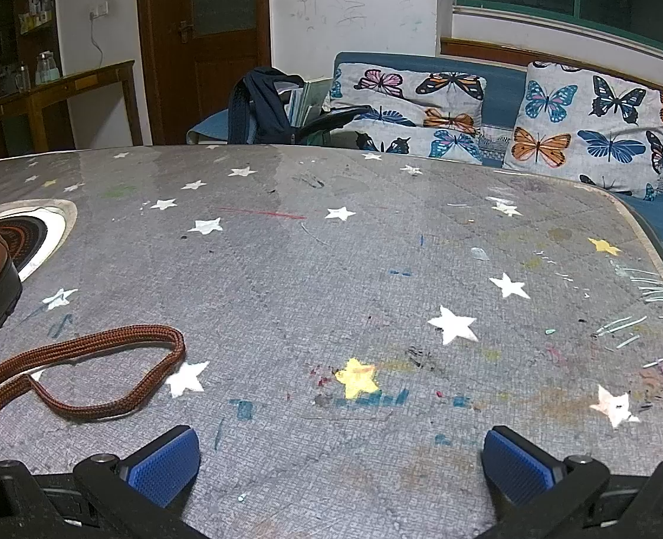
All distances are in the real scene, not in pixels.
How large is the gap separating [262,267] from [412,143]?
1.386 meters

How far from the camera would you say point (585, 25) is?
1.892 meters

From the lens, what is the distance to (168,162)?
1.616ft

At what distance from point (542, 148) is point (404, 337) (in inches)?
59.34

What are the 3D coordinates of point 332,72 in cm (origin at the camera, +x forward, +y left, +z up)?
(193.7, 0.0, 93.9)

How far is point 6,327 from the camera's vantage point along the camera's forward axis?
0.731 feet

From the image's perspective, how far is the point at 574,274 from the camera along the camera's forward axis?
10.33 inches

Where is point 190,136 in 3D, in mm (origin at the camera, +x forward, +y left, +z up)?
(1314, 448, 435)

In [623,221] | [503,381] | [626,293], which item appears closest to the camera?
[503,381]

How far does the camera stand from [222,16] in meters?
2.222

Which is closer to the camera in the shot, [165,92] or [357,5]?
[357,5]

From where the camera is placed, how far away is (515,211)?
13.64 inches

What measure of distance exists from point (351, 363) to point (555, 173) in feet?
4.953

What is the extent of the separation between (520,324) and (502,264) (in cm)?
6.4

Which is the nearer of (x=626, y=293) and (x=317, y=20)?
(x=626, y=293)

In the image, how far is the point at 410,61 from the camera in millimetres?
1643

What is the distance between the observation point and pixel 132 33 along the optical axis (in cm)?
215.5

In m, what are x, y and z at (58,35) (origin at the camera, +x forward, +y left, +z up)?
(2.307, 1.893, 1.720)

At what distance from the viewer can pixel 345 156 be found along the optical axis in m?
0.469

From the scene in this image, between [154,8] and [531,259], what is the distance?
8.667 feet

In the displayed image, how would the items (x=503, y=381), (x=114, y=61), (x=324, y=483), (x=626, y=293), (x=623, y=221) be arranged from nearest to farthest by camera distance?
(x=324, y=483) < (x=503, y=381) < (x=626, y=293) < (x=623, y=221) < (x=114, y=61)

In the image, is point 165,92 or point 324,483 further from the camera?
point 165,92

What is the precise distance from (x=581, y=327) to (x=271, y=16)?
216.0cm
